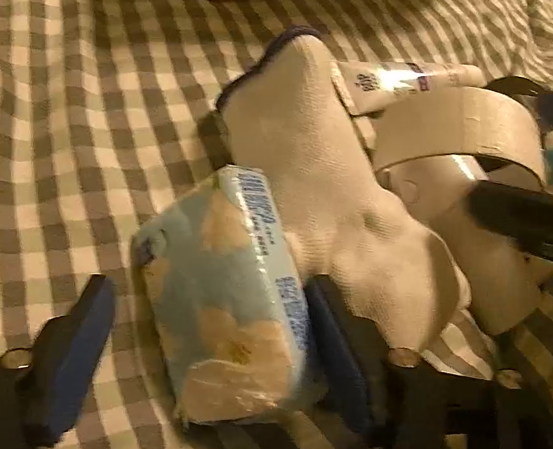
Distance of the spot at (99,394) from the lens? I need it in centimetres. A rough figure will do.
about 11cm
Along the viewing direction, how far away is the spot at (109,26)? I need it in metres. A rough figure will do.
about 0.17m
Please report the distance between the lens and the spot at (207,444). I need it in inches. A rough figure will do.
about 4in
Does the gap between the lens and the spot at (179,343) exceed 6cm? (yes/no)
yes
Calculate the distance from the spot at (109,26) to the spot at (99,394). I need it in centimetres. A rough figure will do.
about 17cm
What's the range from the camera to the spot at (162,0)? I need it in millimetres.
about 184mm
